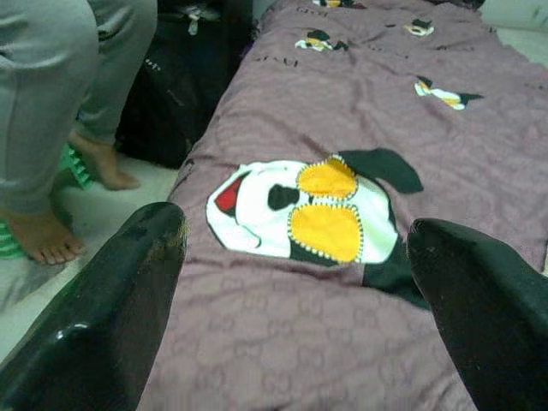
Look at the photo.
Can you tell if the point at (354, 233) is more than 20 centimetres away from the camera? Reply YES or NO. YES
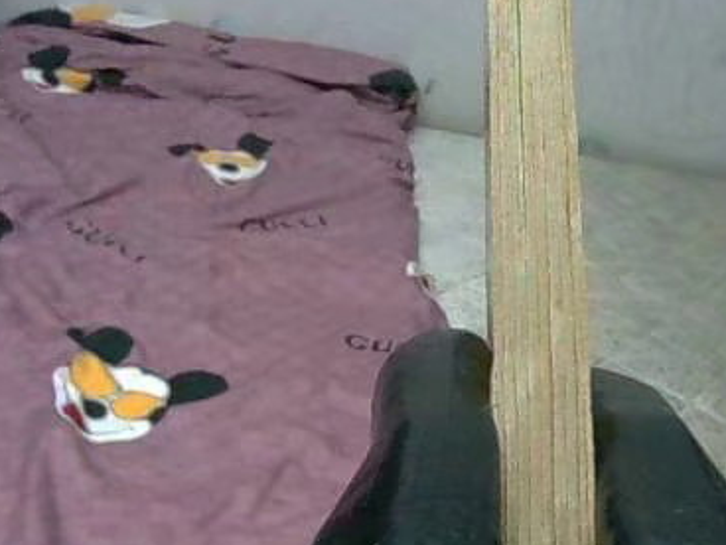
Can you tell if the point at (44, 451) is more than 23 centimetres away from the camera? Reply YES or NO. YES
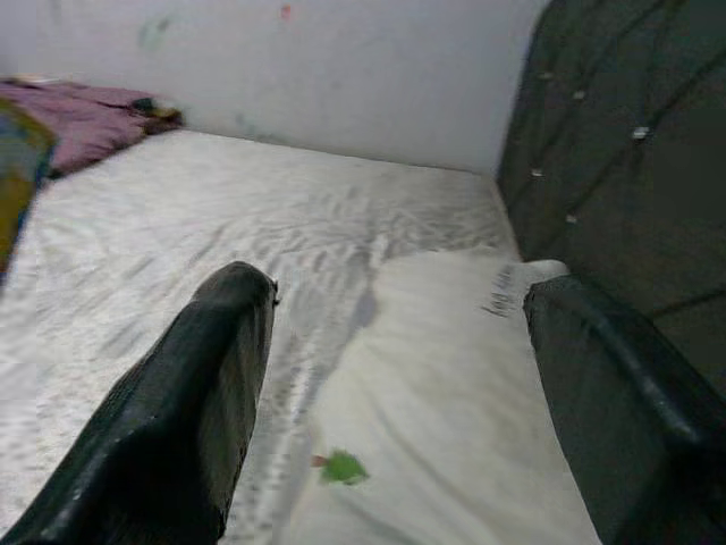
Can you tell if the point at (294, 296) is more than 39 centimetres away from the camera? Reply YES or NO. YES
